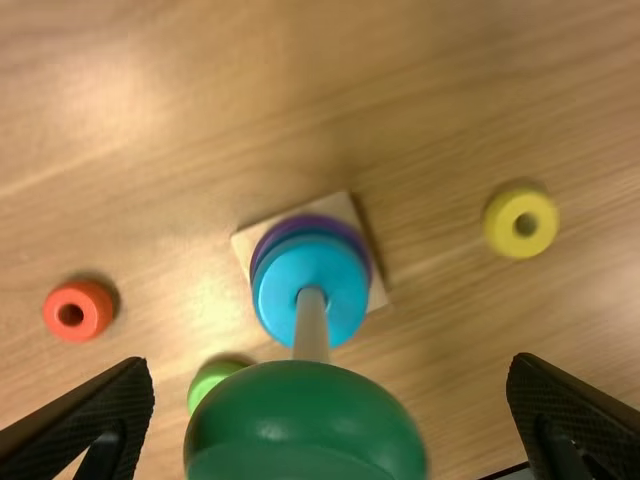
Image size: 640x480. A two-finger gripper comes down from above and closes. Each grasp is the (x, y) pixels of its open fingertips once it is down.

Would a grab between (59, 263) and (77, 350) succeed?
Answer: Yes

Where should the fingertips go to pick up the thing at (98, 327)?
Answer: [[58, 268], [112, 343]]

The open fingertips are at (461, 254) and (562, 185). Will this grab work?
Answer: Yes

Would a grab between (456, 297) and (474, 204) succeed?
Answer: No

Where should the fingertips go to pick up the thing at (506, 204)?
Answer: [[499, 267], [527, 174]]

